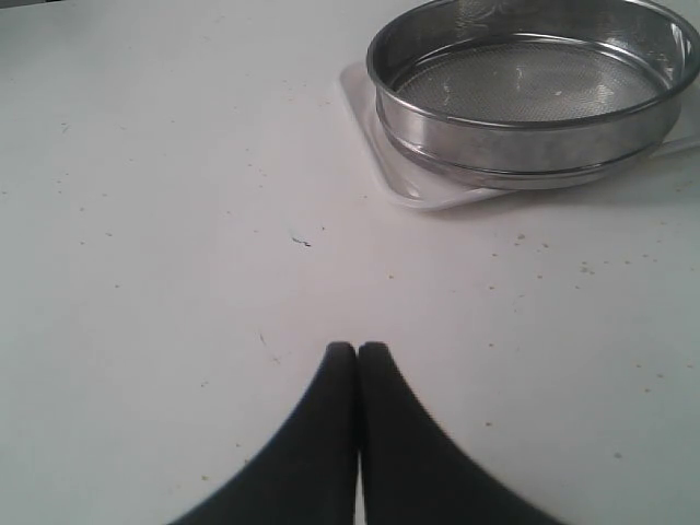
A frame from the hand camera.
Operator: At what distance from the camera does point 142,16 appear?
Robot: 0.609 metres
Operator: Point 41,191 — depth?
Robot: 0.391 metres
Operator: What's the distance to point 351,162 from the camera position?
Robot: 0.382 metres
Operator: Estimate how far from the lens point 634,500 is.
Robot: 0.205 metres
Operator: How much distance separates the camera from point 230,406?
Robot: 0.251 metres
